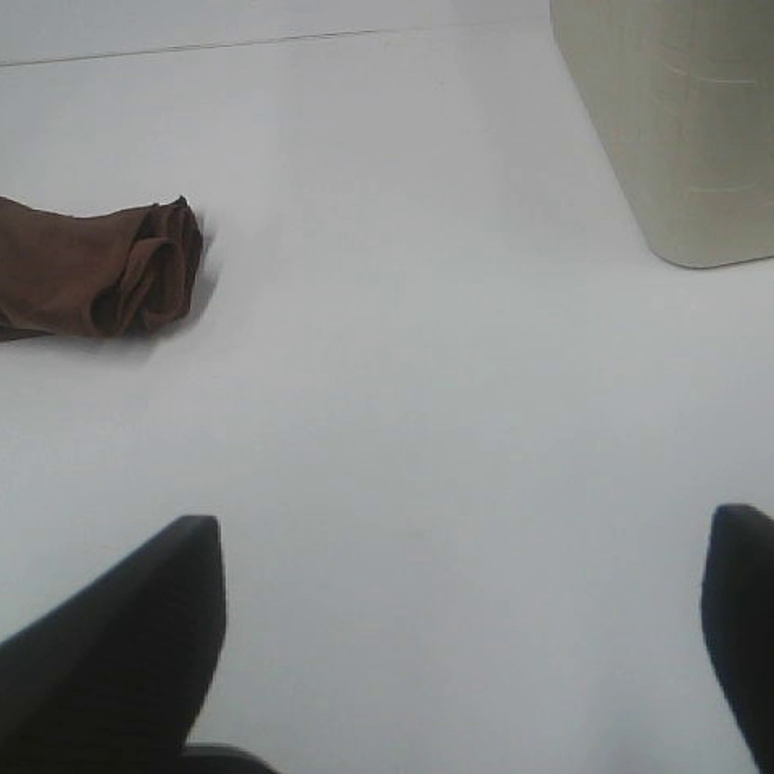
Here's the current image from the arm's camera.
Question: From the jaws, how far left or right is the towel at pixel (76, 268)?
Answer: left: 8.5 inches

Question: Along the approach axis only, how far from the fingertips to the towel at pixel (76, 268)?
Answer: roughly 14.5 inches

